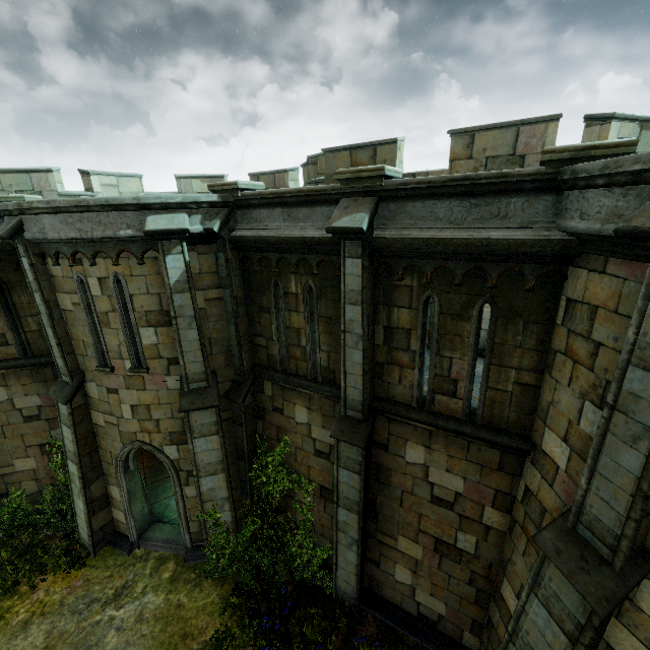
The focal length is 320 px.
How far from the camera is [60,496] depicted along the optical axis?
36.8 ft

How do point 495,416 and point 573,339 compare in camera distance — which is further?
point 495,416

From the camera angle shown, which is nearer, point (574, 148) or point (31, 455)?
point (574, 148)

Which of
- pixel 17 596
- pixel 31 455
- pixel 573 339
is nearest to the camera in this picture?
pixel 573 339

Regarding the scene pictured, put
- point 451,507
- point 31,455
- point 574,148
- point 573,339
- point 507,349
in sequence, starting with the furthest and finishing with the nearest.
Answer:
point 31,455, point 451,507, point 507,349, point 573,339, point 574,148

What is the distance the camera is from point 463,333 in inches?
235

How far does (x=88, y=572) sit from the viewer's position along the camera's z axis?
9.76 m

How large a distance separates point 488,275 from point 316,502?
7.49m

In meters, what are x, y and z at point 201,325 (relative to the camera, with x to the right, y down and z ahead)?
(-3.08, 0.01, 8.10)

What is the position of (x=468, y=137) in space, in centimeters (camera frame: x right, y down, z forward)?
(352, -459, 796)

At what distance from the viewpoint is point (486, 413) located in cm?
621

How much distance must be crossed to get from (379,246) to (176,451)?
7999 millimetres

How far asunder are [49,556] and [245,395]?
8239mm

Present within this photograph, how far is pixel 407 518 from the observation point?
7.65 meters

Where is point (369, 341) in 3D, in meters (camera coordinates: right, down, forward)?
(0.91, 0.35, 6.73)

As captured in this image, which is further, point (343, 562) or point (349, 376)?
point (343, 562)

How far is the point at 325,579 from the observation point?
8977 millimetres

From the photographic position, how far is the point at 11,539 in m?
10.4

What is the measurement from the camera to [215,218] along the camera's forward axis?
7.50 meters

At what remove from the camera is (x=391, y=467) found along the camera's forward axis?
7582 mm

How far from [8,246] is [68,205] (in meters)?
3.98

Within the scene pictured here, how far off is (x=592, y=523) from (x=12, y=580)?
14575 millimetres

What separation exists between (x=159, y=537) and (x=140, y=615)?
2.04 meters
